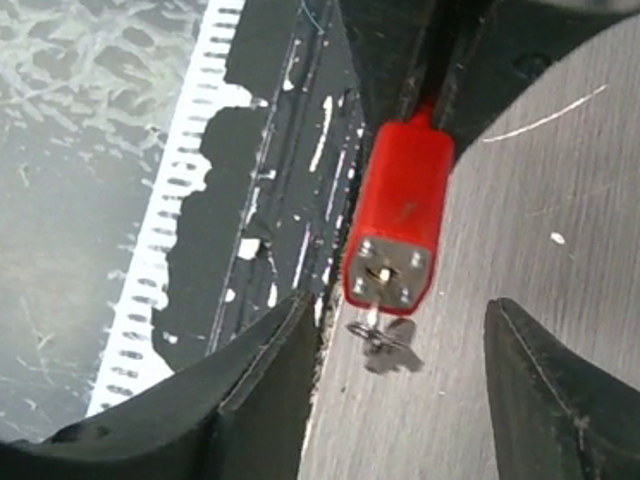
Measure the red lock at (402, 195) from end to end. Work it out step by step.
Actual size ≈ 4.6 cm
Edges: (380, 310), (420, 110)
Size in the image = √((420 − 380)² + (310 − 110)²) = 204 px
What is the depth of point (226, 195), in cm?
42.1
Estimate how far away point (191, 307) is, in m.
0.408
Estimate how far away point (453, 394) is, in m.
0.374
